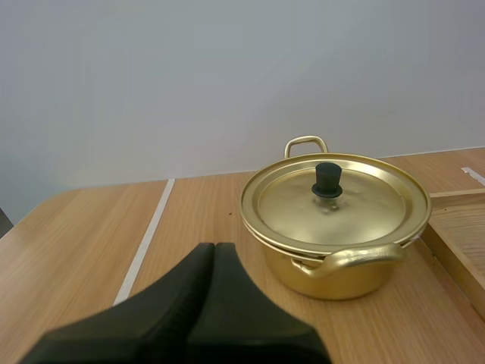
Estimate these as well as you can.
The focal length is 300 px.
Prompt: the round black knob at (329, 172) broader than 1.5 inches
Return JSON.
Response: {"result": false}

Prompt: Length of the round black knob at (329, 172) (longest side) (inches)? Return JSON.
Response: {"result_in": 1.3}

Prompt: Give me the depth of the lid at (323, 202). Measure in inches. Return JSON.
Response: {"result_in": 10.3}

